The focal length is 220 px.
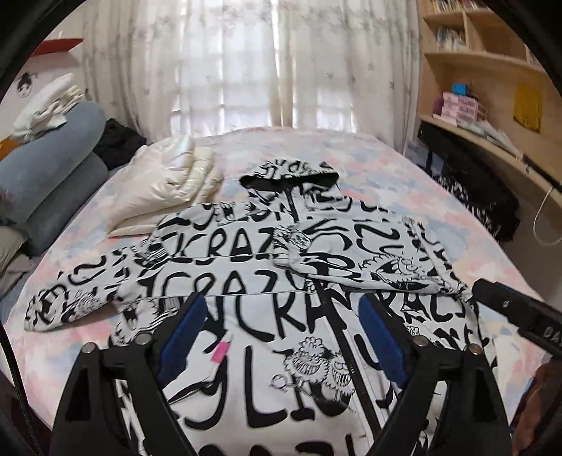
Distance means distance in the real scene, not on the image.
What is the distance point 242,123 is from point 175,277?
125.7 cm

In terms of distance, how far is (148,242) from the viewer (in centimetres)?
41.5

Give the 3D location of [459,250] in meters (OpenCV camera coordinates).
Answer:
(0.451, 0.031, 0.406)

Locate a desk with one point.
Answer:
[492,105]

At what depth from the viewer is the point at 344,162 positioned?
791 millimetres

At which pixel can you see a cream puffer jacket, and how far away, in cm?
[169, 186], 44.3 cm

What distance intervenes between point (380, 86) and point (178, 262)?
4.591ft

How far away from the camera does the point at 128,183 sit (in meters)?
0.46

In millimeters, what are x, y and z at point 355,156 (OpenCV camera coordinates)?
(327, -359, 853)

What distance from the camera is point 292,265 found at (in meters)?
0.39

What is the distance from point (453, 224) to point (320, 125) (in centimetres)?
114.0

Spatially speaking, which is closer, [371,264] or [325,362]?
[325,362]

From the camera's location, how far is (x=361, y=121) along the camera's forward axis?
124.4 cm

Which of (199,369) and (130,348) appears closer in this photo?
(130,348)

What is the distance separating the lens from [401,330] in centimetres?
7.4

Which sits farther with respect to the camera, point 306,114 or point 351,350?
point 306,114

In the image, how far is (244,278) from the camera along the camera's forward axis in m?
0.37

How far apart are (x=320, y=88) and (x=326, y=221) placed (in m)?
1.14

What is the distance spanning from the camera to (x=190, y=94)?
1.09 m
